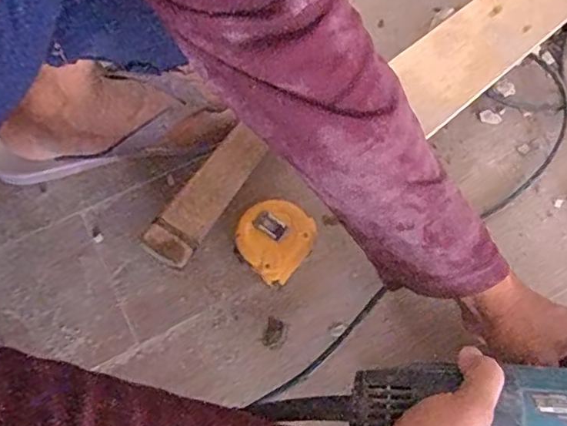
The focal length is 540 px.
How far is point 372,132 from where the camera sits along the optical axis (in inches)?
12.83

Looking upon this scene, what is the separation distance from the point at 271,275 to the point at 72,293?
18.1 centimetres

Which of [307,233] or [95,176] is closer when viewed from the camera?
[307,233]

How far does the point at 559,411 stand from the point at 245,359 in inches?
10.46

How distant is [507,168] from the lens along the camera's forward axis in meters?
0.52

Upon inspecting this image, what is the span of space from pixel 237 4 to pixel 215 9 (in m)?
0.01

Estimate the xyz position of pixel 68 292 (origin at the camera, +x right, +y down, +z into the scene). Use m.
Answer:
(-0.185, 0.072, 0.522)

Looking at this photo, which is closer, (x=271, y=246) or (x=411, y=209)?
(x=411, y=209)

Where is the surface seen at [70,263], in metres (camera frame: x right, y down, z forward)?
(-0.187, 0.047, 0.536)

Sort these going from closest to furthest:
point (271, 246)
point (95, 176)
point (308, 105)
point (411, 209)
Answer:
1. point (308, 105)
2. point (411, 209)
3. point (271, 246)
4. point (95, 176)

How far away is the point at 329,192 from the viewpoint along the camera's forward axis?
364 millimetres

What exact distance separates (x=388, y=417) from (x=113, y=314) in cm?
28.8

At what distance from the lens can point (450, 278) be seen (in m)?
0.38

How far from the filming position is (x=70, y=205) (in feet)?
1.84

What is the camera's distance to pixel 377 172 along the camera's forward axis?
0.34 meters

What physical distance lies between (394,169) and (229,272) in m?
0.22

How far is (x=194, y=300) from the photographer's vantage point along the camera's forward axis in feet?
1.67

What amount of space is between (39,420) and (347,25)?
0.26 metres

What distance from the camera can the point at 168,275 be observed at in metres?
0.52

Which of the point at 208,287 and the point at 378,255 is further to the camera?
the point at 208,287

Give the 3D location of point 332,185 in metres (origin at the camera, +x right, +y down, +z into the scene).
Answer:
(0.033, -0.017, 0.354)

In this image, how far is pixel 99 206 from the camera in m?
0.56

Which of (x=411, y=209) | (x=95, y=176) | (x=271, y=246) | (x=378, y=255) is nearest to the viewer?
(x=411, y=209)
